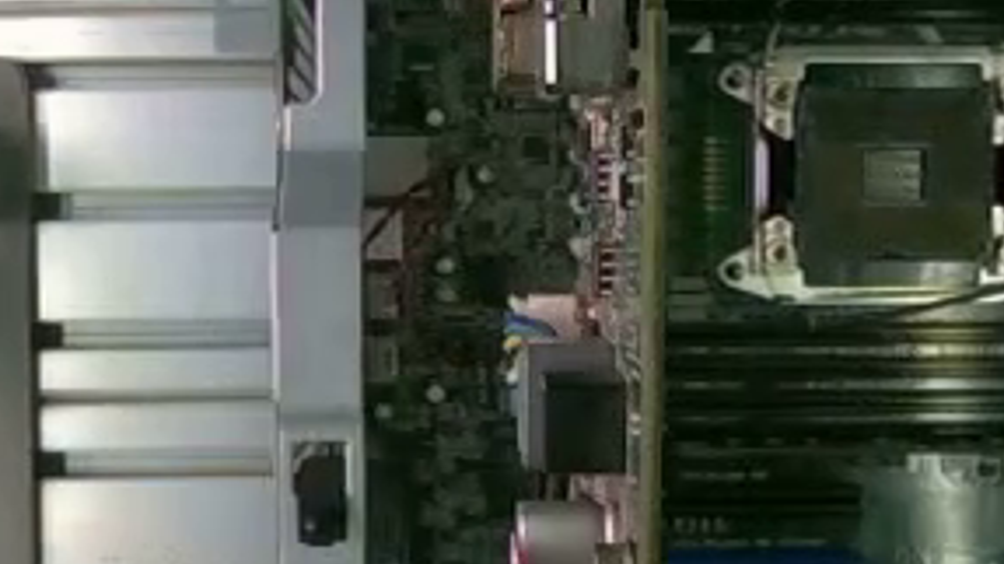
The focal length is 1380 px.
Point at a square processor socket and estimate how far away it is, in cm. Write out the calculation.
Location: (886, 197)
Opposite edges: (878, 47), (878, 299)
Apparent size = 299 − 47 = 252 px
Real size ≈ 7.4 cm
Depth = focal length × real size ÷ apparent size = 1380 × 7.4 ÷ 252 = 40.5 cm
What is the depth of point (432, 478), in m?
0.408
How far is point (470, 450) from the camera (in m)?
0.407
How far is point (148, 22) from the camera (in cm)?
41.8
